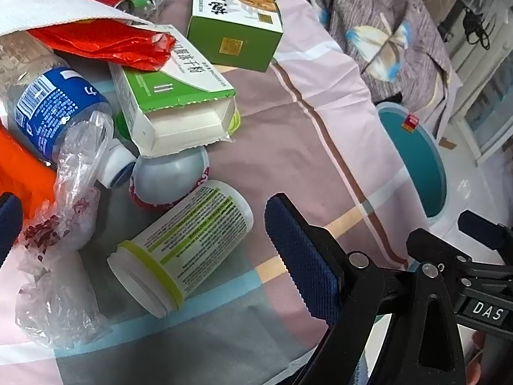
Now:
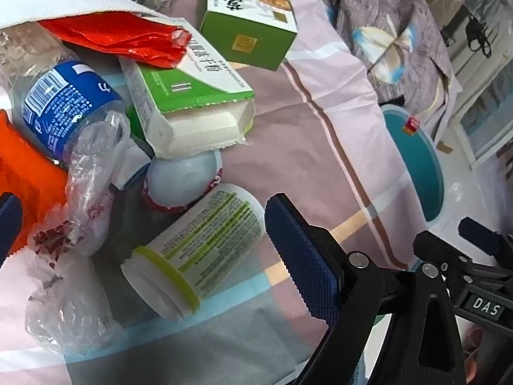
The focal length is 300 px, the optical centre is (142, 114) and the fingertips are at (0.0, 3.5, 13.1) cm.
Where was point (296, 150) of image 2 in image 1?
[287, 149]
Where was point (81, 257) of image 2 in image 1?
[68, 251]
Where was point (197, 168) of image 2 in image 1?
[185, 168]
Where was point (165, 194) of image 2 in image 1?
[152, 192]
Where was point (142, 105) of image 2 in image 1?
[127, 107]
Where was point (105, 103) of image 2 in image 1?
[91, 105]
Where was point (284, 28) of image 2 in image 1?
[270, 29]
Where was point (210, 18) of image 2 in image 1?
[195, 23]
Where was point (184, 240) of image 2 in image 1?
[166, 234]
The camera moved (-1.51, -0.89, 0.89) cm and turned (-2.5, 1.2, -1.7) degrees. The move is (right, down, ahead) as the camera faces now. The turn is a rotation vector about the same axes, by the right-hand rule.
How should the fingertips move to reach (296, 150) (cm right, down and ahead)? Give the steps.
Same point in image 1: (287, 149)
Lens distortion: too large to triangulate
Depth: about 25.6 cm
Right of the camera: about 14.6 cm
Down from the camera: about 3.5 cm
Offset = (right, down, depth) - fingertips = (14.6, 3.5, 25.6) - (0.0, 3.5, 13.1) = (14.6, 0.0, 12.5) cm
Would closing now pinch that exact spot? no
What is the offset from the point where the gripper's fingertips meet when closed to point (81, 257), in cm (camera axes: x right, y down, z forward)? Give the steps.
Same point in image 1: (68, 251)
Lens distortion: significant, but it mostly cancels in the depth
With the camera's turn undone = (68, 251) rotated by (2.5, -1.2, 1.7) degrees = (59, 234)
Shift in y = 234 - 257 = -23 px
Pixels from centre = 234 - 114 = 120 px
Depth = (focal length * move down - pixels from centre * move ahead) / shift = (300 * (-0.89) - 120 * 0.89) / (-23) = (-267 - 106.8) / (-23) = -373.8 / (-23) = 16.3 cm
Right of the camera: about -3.7 cm
Down from the camera: about 8.6 cm
Offset = (right, down, depth) - fingertips = (-3.7, 8.6, 16.3) - (0.0, 3.5, 13.1) = (-3.7, 5.1, 3.2) cm
Would closing now pinch that exact spot? no
